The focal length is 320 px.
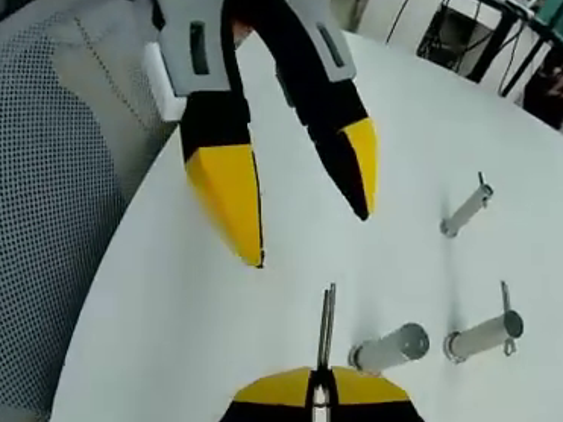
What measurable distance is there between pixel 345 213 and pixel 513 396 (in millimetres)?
218

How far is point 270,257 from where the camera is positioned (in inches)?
8.84

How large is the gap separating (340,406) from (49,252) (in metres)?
0.22

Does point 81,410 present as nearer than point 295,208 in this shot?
Yes

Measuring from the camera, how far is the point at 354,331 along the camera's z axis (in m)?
0.20

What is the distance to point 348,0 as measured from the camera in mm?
2643

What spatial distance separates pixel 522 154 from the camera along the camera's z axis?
0.38m

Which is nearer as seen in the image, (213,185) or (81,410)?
(213,185)

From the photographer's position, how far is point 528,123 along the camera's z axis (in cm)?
44.7

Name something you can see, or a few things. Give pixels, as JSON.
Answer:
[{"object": "loose cotter pin", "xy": [325, 328]}]

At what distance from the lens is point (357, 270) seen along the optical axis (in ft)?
0.75

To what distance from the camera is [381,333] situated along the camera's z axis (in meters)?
0.20

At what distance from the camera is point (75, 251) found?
0.21m

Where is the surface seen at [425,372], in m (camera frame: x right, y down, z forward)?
(0.100, 0.113, 0.189)

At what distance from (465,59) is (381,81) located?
2036mm

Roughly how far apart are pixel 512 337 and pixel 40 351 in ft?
1.02

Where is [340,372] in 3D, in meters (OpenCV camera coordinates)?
(0.021, 0.059, 0.105)

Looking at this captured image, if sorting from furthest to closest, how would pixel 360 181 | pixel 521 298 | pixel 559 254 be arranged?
pixel 559 254
pixel 521 298
pixel 360 181
